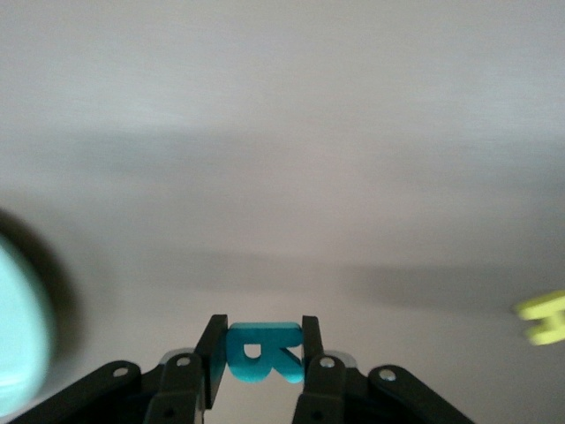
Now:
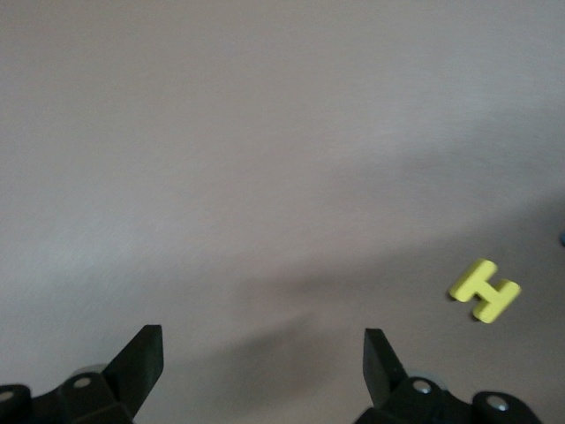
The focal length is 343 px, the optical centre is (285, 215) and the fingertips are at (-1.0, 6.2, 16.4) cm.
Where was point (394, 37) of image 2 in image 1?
out of view
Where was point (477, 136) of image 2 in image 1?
out of view
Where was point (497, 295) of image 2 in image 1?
[561, 325]
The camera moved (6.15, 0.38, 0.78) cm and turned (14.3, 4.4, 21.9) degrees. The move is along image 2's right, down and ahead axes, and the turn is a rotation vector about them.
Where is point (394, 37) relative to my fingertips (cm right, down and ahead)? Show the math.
In image 1: out of view, so can't triangulate
Depth by eye ≈ 21.7 cm
Right of the camera ≈ 7.0 cm
Down from the camera ≈ -11.4 cm
Offset = (right, down, depth) − fingertips = (7.0, -11.4, 21.7) − (-1.0, 6.2, 16.4) = (8.0, -17.6, 5.3) cm
Between the fingers? no
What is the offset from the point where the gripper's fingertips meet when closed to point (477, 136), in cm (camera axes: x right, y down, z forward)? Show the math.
In image 1: out of view, so can't triangulate
Depth by eye ≈ 21.7 cm
Right of the camera ≈ 12.3 cm
Down from the camera ≈ -5.1 cm
Offset = (right, down, depth) − fingertips = (12.3, -5.1, 21.7) − (-1.0, 6.2, 16.4) = (13.3, -11.3, 5.3) cm
Between the fingers? no
